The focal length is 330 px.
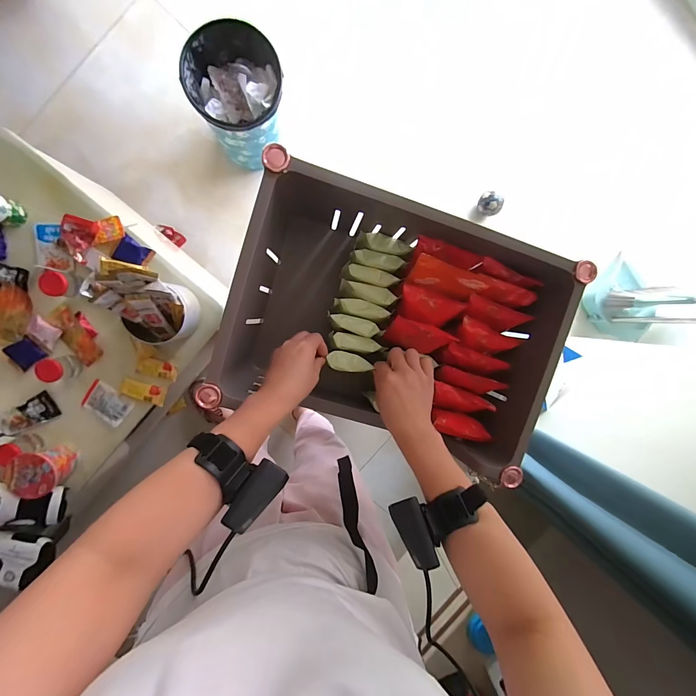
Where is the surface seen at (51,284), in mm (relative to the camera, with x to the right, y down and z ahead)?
(-587, -126, 659)

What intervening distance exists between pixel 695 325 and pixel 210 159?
5.413 feet

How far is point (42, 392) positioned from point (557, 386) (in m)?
1.390

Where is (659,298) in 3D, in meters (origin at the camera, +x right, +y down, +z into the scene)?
(0.952, -0.151, 1.018)

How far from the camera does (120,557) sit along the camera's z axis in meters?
0.260

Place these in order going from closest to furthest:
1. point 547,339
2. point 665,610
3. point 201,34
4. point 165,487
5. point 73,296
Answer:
point 165,487 < point 547,339 < point 665,610 < point 73,296 < point 201,34

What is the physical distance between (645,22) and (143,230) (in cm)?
187.0

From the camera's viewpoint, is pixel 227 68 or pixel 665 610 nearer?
pixel 665 610

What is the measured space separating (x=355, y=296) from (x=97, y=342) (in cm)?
62.5

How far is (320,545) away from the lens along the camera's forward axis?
1.314 ft

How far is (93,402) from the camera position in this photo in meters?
0.760

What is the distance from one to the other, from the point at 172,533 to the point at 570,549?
1.275m

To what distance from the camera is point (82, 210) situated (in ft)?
2.419

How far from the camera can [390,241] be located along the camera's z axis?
1.551ft

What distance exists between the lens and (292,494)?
0.582m

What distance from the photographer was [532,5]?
129.4cm

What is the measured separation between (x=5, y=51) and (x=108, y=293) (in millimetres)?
1037

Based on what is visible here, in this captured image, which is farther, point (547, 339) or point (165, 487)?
point (547, 339)

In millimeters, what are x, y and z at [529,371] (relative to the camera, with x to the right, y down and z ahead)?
(244, 32, 449)

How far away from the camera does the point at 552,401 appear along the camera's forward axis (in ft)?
3.482

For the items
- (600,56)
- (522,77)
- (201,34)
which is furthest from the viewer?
(522,77)

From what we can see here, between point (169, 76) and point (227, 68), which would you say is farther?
point (169, 76)

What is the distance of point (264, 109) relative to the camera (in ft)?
2.718
